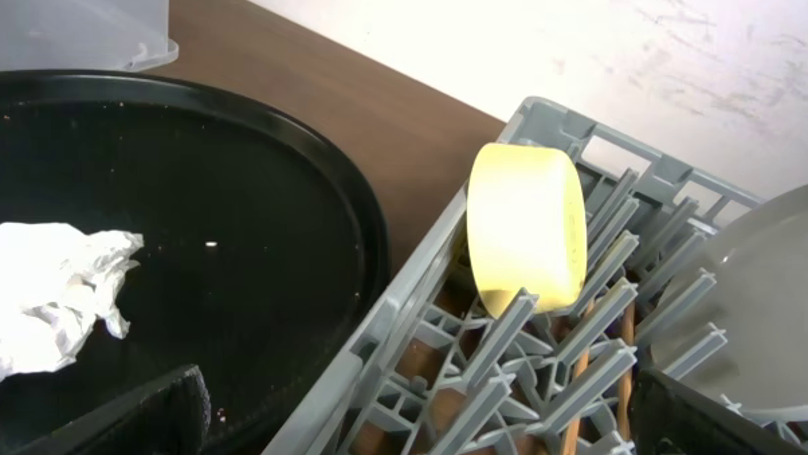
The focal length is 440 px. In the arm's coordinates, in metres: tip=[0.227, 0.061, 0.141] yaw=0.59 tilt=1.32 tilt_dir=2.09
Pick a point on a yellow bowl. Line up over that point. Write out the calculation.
Yellow bowl: pixel (525, 195)
Spot straight below the gripper: below the image
Gap right in the image ≈ 0.073 m
Gap up in the image ≈ 0.149 m
Image right, in the arm's axes = (cos(yaw), sin(yaw)) = (cos(0.59), sin(0.59)) = (0.831, 0.556)
Image up, in the arm's axes = (-sin(yaw), cos(yaw)) = (-0.556, 0.831)
Move = gap right * image right + gap up * image up = 0.073 * (0.831, 0.556) + 0.149 * (-0.556, 0.831) = (-0.022, 0.164) m
Target = tip + move = (0.227, 0.061) + (-0.022, 0.164) = (0.205, 0.225) m
Length of the move = sqrt((-0.022)^2 + 0.164^2) = 0.165 m
Lined up before moving (within 0.02 m)? 0.165 >= 0.02, so no
